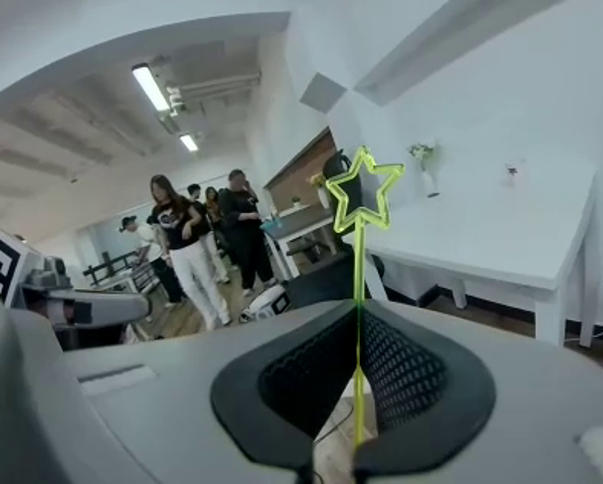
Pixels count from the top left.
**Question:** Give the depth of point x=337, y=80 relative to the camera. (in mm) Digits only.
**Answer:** 1068

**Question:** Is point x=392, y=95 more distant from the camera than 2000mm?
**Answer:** no

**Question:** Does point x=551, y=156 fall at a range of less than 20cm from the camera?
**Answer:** no

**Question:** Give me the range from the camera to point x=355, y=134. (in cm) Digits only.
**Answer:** 120.6

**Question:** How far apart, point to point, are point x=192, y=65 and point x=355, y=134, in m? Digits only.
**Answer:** 2.699

